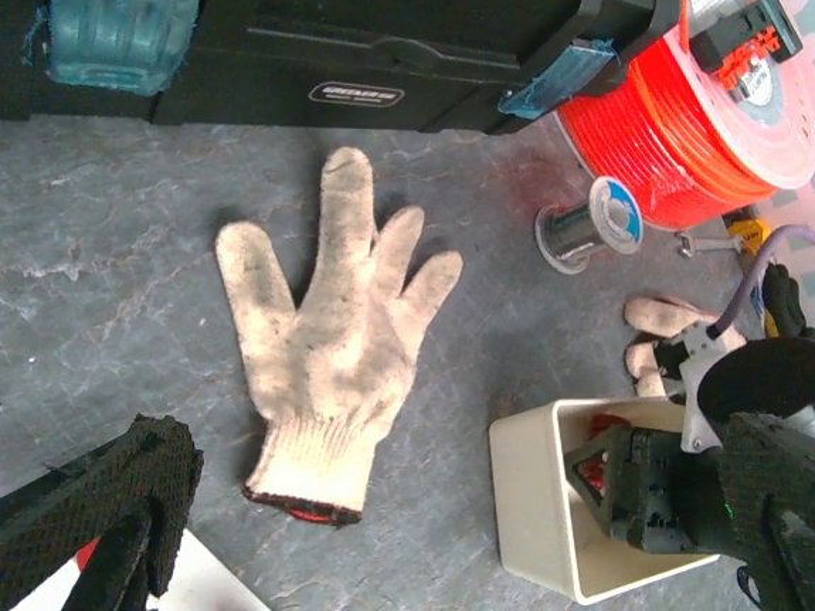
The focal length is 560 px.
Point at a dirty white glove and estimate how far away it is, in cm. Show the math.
Pixel: (329, 363)
Endpoints: (227, 293), (414, 370)
Size in pixels = sqrt((414 - 227)^2 + (370 - 293)^2) = 202 px
Actual size ≈ 11.8 cm
Distance from the camera = focal length * actual size / size in pixels = 560 * 11.8 / 202 = 32.7 cm
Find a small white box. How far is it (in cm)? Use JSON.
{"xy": [556, 547], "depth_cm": 32.0}
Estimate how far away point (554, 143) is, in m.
0.529
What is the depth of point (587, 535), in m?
0.415
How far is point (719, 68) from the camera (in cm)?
48.0
